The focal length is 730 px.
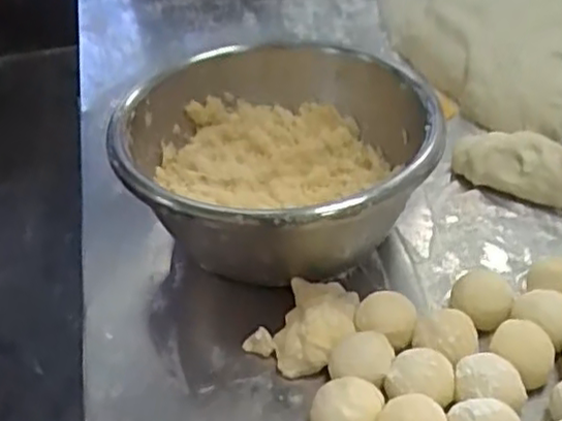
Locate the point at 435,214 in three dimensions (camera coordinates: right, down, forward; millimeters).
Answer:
(134, 3, 628)

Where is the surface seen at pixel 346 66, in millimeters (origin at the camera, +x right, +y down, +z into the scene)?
(54, -118, 593)

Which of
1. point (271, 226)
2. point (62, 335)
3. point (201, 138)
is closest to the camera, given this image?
point (271, 226)

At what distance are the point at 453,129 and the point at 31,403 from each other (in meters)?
1.380

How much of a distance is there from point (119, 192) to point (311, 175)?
0.175m

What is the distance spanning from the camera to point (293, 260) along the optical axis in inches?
19.77

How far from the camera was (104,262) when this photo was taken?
2.023ft

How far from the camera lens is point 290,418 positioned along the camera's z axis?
0.463 metres

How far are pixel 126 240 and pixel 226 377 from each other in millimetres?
189

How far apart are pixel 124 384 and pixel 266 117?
0.277m

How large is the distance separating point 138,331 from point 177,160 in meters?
0.156

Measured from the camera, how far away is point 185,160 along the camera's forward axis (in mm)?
622

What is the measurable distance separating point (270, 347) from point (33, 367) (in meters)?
1.403

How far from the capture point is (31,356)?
5.750 ft

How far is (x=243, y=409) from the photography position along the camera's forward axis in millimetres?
472

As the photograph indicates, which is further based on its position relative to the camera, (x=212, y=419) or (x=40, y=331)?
(x=40, y=331)

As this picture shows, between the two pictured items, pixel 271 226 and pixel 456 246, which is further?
pixel 456 246

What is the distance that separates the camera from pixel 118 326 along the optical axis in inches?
21.78

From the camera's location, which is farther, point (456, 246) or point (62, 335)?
point (62, 335)

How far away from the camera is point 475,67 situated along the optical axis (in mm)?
682

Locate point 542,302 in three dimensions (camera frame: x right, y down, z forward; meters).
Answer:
(0.172, 0.061, 0.474)

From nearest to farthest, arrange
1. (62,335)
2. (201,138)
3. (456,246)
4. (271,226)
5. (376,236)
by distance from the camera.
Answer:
(271,226)
(376,236)
(456,246)
(201,138)
(62,335)

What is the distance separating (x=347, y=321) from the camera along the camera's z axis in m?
0.505
